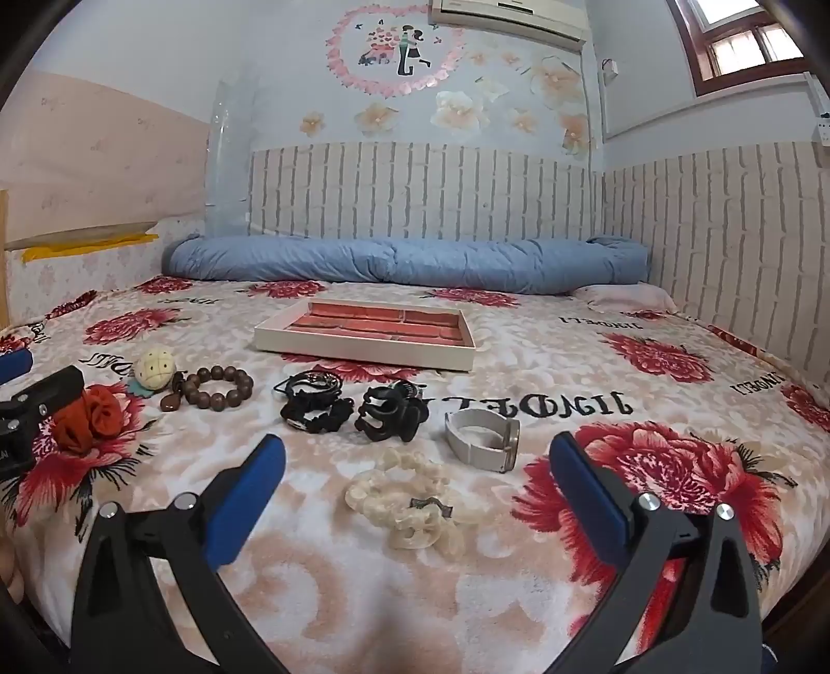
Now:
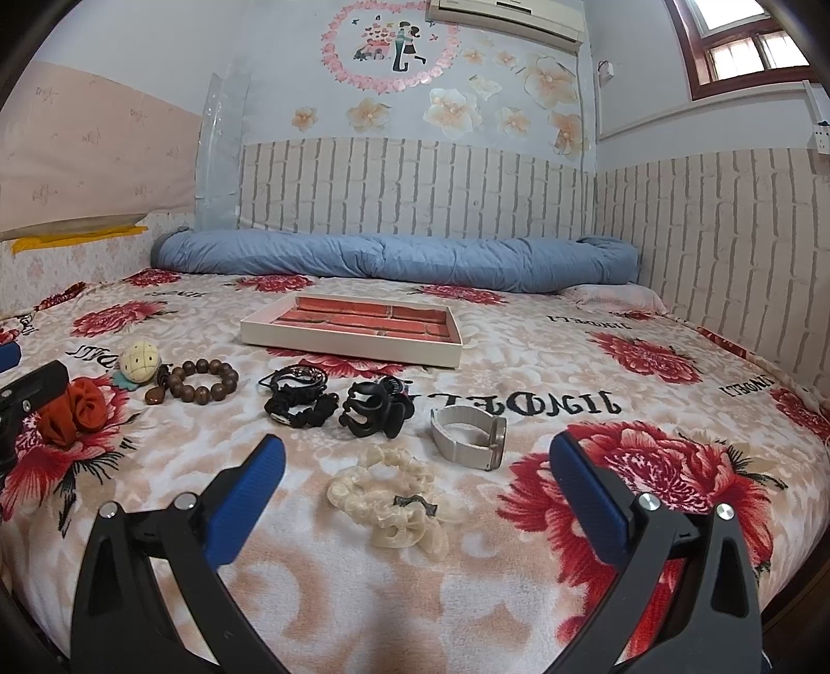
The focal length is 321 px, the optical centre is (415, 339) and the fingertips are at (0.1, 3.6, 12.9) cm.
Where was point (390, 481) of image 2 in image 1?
[407, 484]
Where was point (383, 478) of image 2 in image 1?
[399, 481]
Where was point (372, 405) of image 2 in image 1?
[387, 410]
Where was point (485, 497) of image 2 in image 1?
[500, 499]
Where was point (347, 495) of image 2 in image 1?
[365, 498]
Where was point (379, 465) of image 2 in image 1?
[396, 469]
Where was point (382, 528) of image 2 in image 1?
[399, 530]
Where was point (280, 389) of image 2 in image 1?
[296, 395]
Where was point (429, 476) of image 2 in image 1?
[444, 479]
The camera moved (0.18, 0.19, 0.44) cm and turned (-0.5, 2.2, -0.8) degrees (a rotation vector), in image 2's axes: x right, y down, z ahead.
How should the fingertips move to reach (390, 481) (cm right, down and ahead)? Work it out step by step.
Same point in image 1: (407, 484)
Lens distortion: small
Corrected for the turn = (407, 484) rotated by (0.5, -2.2, 0.8) degrees = (393, 481)
Parallax in x = 393 - 390 = 3 px, too small to triangulate
Depth: about 19.1 cm
Right of the camera: about -1.6 cm
Down from the camera: about 9.1 cm
Offset = (right, down, depth) - fingertips = (-1.6, 9.1, 19.1) - (0.1, 3.6, 12.9) = (-1.7, 5.5, 6.2) cm
Between the fingers? no
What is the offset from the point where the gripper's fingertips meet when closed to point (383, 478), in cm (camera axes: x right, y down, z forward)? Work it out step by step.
Same point in image 1: (399, 481)
Lens distortion: small
Corrected for the turn = (399, 481) rotated by (0.5, -2.2, 0.8) degrees = (385, 478)
Parallax in x = 385 - 383 = 2 px, too small to triangulate
Depth: about 19.1 cm
Right of the camera: about -2.1 cm
Down from the camera: about 8.9 cm
Offset = (right, down, depth) - fingertips = (-2.1, 8.9, 19.1) - (0.1, 3.6, 12.9) = (-2.2, 5.3, 6.2) cm
Between the fingers? no
